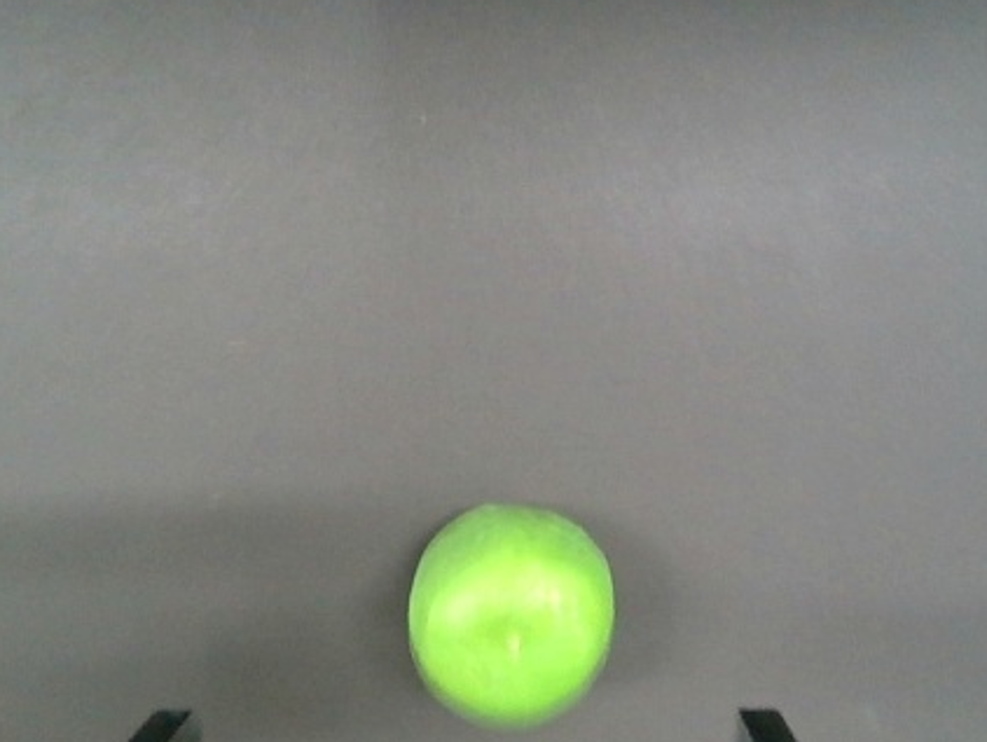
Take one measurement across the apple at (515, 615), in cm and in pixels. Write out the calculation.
Real size ≈ 7.3 cm
Edge pixels: (408, 615), (613, 615)
Size in the image = 613 − 408 = 205 px
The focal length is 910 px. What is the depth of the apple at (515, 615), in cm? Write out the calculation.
Depth = focal length × real size ÷ size in the image = 910 × 7.3 ÷ 205 = 32.4 cm
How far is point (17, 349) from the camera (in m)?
0.361
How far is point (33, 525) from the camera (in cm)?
36.9
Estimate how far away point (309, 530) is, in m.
0.370
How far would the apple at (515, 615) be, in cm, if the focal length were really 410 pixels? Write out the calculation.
Depth = focal length × real size ÷ size in the image = 410 × 7.3 ÷ 205 = 14.6 cm
